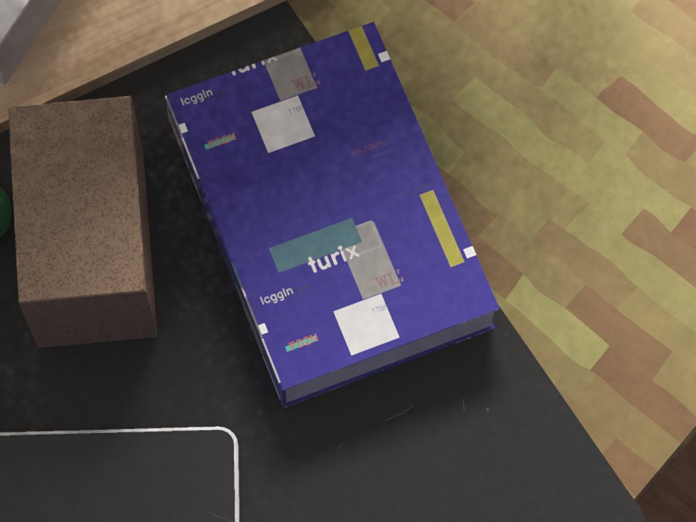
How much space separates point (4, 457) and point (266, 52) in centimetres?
27.6

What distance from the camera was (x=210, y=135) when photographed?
115.8cm

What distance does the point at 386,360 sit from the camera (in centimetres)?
114.4

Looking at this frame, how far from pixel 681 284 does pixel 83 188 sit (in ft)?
1.090

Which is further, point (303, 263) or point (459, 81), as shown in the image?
point (459, 81)

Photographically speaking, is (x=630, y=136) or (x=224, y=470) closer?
(x=224, y=470)

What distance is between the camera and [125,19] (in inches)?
47.49

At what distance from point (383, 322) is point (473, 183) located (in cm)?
11.3

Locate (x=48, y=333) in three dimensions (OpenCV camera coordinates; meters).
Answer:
(-0.160, 0.039, 1.132)

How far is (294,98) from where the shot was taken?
3.826ft

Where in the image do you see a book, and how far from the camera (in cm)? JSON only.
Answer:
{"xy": [330, 214], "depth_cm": 114.4}

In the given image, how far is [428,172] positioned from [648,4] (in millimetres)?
181

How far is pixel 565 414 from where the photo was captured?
114.5 centimetres

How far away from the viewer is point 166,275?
1169 mm

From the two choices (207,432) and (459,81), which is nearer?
(207,432)

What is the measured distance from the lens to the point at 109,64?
1.197 metres

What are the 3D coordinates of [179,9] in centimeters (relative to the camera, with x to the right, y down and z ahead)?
(-9.6, -14.3, 120.9)

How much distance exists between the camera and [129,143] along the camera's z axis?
1.109 metres
